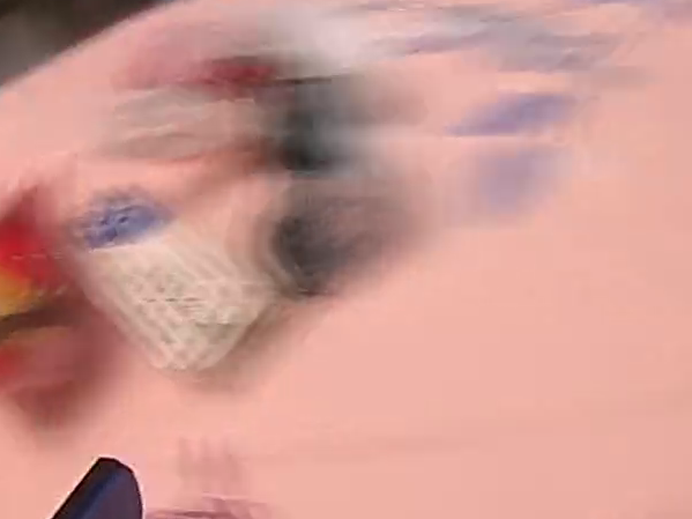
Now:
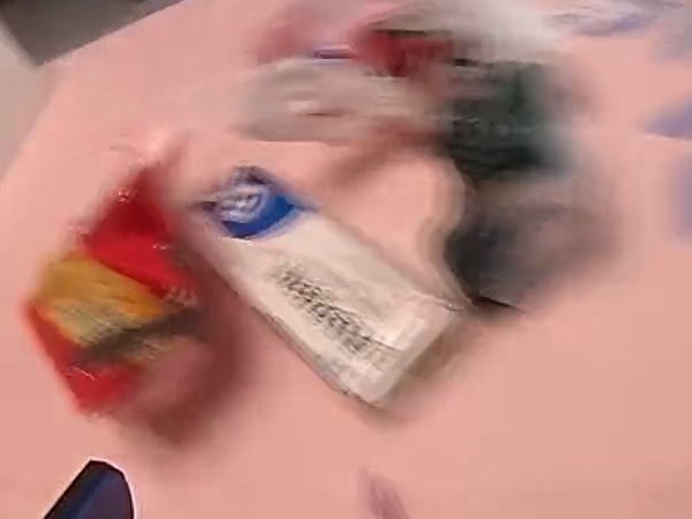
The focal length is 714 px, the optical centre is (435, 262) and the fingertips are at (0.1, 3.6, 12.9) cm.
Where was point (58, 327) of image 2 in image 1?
out of view
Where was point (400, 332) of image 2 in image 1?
[229, 315]
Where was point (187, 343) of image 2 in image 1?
[63, 334]
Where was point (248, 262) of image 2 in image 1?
[115, 264]
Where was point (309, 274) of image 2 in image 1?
[162, 271]
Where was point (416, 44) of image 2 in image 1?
[252, 68]
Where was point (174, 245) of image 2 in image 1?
[47, 247]
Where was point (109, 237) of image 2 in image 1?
out of view
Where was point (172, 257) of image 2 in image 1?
[53, 262]
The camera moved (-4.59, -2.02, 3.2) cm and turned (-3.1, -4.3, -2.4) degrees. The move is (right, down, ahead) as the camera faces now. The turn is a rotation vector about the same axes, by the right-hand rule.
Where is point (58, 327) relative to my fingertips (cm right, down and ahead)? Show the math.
Match in image 1: out of view, so can't triangulate
Depth ≈ 21.6 cm
Right of the camera ≈ -12.7 cm
Down from the camera ≈ 2.2 cm
From the fingertips = (right, down, depth) - fingertips = (-12.7, 2.2, 21.6) - (0.1, 3.6, 12.9) = (-12.8, -1.4, 8.7) cm
Would closing now pinch that exact spot? no
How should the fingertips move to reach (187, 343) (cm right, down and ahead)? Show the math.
Match in image 1: (63, 334)
Lens distortion: noticeable, but triangulation still works here
With the camera's turn undone = (63, 334) rotated by (3.1, 4.3, 2.4) degrees = (128, 279)
Disparity in y = 279 - 343 = -64 px
Pixels from centre = 279 - 262 = 17 px
Depth = (focal length × move down - pixels from centre × move ahead) / disparity = (714 × (-2.02) - 17 × 3.2) / (-64) = (-1442.28 - 54.4) / (-64) = -1496.68 / (-64) = 23.4 cm
Right of the camera ≈ -8.5 cm
Down from the camera ≈ 2.8 cm
From the fingertips = (right, down, depth) - fingertips = (-8.5, 2.8, 23.4) - (0.1, 3.6, 12.9) = (-8.6, -0.8, 10.5) cm
Would closing now pinch that exact spot? no
